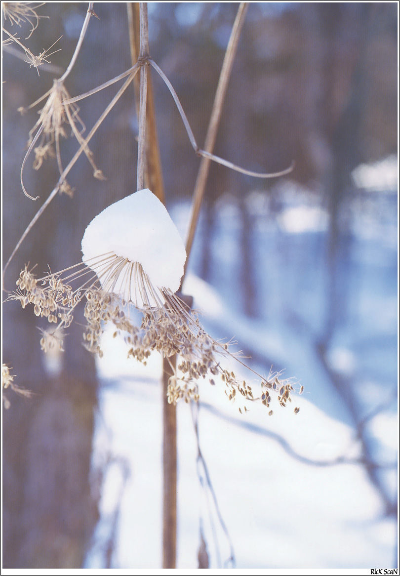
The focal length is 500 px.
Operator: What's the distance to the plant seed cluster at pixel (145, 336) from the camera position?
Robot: 21.2 centimetres.
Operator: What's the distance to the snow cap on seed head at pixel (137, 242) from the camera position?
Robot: 20.6 centimetres.
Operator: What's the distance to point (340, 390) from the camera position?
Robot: 34.7 centimetres.
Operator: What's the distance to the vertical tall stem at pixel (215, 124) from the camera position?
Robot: 29.6 centimetres.
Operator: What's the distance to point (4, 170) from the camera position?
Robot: 33.7 centimetres.
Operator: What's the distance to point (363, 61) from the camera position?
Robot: 33.3 centimetres.
